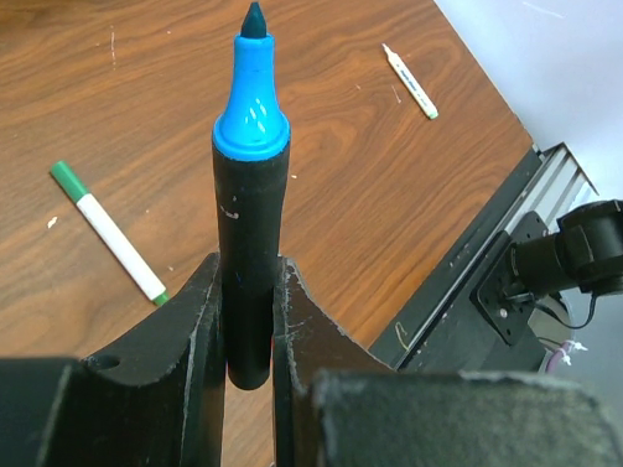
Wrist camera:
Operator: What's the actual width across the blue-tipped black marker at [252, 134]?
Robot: 1.4cm
